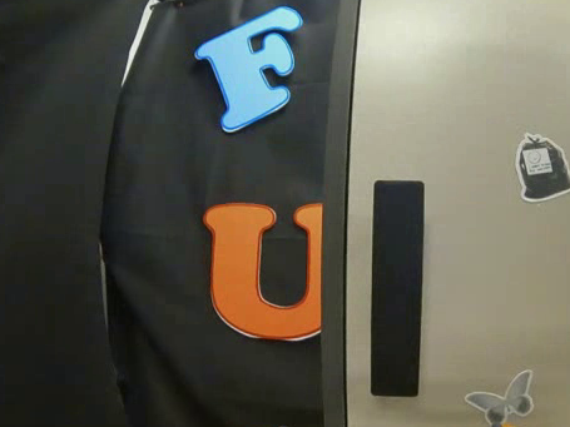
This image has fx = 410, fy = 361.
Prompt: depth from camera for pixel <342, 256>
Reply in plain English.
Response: I'd say 10.3 inches.

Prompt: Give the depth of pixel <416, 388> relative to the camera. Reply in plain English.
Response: Estimated at 9.3 inches.

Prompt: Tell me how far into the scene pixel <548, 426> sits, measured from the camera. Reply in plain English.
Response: 7.9 inches, roughly.

